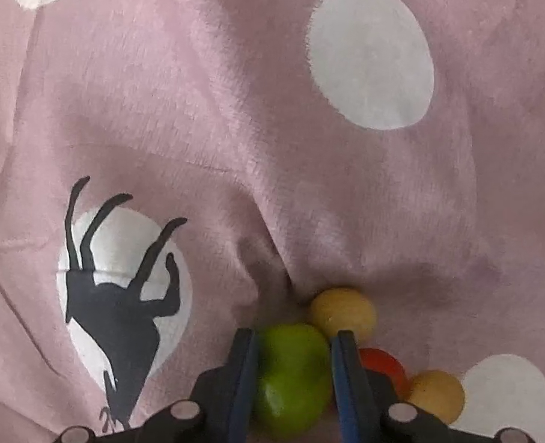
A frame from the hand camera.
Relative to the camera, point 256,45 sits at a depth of 4.7 in.
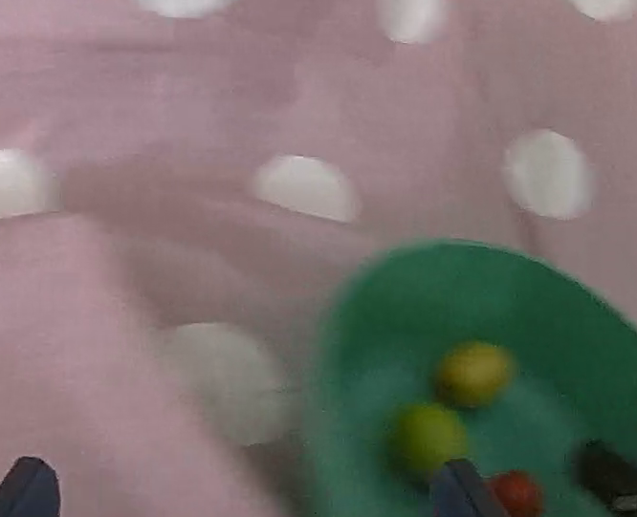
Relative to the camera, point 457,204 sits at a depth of 17.3 in.
